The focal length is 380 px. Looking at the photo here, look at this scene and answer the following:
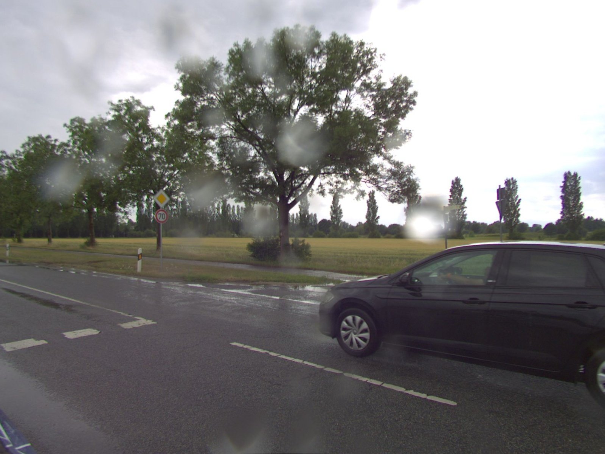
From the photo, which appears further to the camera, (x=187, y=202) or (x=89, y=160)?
(x=89, y=160)

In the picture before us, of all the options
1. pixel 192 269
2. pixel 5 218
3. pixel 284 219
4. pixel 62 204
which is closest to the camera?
pixel 192 269

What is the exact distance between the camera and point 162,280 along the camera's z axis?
13580 millimetres

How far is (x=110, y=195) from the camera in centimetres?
2953

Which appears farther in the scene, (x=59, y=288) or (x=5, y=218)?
(x=5, y=218)

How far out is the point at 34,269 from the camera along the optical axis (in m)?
17.3

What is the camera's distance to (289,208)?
2161cm

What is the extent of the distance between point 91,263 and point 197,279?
12.8 meters

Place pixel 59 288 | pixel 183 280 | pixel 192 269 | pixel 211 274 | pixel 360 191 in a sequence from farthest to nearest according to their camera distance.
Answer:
1. pixel 360 191
2. pixel 192 269
3. pixel 211 274
4. pixel 183 280
5. pixel 59 288

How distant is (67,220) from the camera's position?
4350cm

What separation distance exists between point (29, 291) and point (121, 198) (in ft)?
73.9

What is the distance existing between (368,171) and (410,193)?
2.39m

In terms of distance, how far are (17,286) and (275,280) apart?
779 cm

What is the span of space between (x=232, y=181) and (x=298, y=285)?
565 inches

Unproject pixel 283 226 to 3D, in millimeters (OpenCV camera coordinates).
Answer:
(-1109, -15, 21497)

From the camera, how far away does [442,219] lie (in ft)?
50.5

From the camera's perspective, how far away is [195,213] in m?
25.3

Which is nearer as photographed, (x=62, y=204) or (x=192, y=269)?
(x=192, y=269)

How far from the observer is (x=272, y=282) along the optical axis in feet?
42.3

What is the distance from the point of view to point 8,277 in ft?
44.2

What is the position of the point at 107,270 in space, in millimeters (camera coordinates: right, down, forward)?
(-8960, 1952, 17095)

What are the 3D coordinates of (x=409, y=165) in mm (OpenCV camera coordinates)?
(5193, -2892, 18444)

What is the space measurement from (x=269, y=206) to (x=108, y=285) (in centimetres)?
1114
